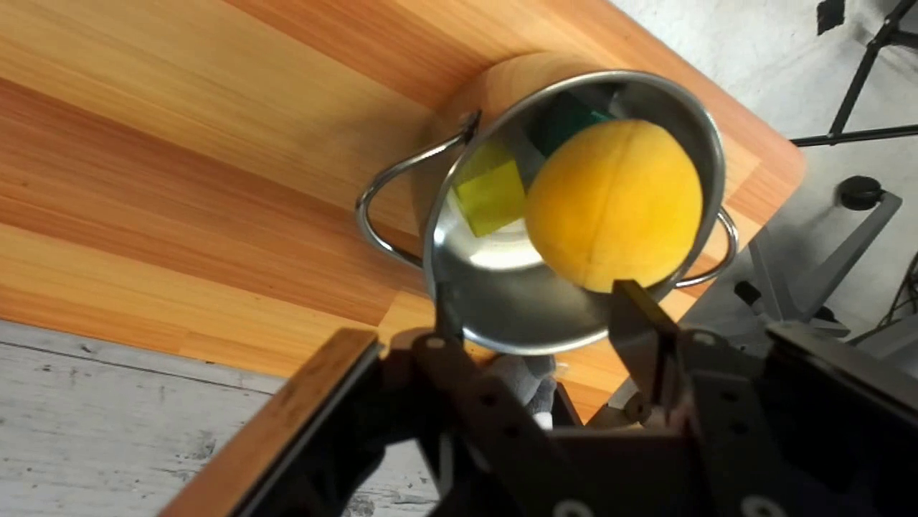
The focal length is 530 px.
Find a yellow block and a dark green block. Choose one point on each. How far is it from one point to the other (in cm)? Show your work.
Yellow block: at (491, 198), depth ≈ 23.8 cm
Dark green block: at (567, 122), depth ≈ 23.7 cm
Offset across the image ≈ 4.8 cm
Depth offset = 23.8 - 23.7 = 0.1 cm
Total distance = √(offset across the image² + depth offset²) = √(4.8² + 0.1²) = 4.8 cm
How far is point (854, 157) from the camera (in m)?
1.25
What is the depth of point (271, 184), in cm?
24.3
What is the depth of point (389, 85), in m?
0.23
